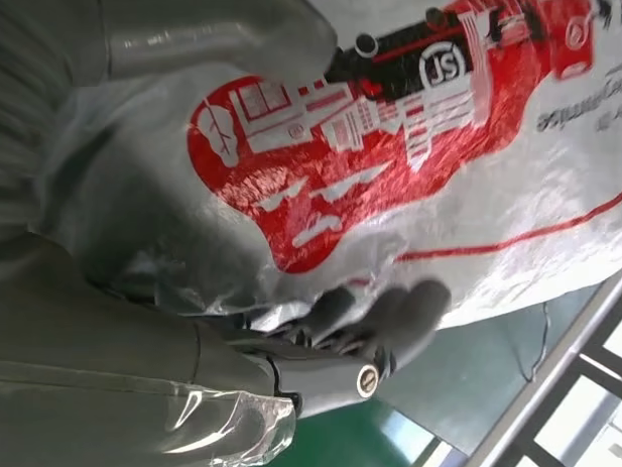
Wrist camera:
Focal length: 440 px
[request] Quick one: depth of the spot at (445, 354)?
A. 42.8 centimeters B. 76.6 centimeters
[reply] A
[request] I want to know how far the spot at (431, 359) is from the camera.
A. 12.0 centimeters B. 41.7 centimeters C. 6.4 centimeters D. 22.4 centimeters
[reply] B
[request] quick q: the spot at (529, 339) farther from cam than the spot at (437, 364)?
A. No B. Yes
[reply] B
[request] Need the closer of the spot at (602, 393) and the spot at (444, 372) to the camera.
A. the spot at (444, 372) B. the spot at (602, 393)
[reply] A
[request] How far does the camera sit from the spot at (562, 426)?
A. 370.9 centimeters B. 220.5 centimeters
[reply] B
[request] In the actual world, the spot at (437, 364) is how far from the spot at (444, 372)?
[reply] 2.0 centimeters.
